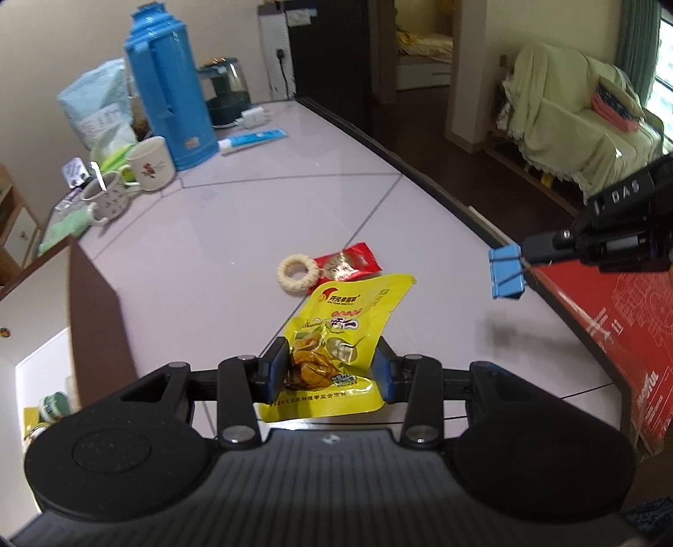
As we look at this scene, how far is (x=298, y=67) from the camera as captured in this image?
0.834 meters

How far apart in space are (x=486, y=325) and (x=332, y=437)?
0.296 m

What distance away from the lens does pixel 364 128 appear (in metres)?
1.105

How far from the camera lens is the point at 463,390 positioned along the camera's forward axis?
0.090 meters

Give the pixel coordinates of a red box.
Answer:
(610, 312)

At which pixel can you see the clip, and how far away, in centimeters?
(507, 270), 21.1 centimeters

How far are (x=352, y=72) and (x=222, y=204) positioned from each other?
762 mm

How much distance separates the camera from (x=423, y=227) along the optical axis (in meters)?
0.408

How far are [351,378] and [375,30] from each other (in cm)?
285.1

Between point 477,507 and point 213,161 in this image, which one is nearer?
point 477,507

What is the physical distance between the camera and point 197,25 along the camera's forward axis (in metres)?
0.809

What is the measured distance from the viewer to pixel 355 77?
93.5cm

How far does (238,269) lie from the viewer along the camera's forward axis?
379 mm

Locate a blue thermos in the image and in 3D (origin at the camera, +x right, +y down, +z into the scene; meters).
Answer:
(169, 100), at (-0.295, -0.304, 0.457)

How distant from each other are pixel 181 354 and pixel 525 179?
7.063ft

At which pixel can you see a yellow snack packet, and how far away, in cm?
(337, 344), 13.4 cm

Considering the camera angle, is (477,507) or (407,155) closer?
(477,507)

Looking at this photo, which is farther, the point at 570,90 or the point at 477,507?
the point at 570,90

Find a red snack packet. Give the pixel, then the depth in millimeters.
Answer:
[349, 262], 350 millimeters

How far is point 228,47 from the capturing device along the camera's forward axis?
0.927 meters

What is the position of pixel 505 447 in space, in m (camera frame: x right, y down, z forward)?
(0.036, 0.037, 0.049)

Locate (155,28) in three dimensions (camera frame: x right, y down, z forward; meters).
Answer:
(-0.304, -0.413, 0.356)

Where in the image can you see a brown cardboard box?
(62, 328)
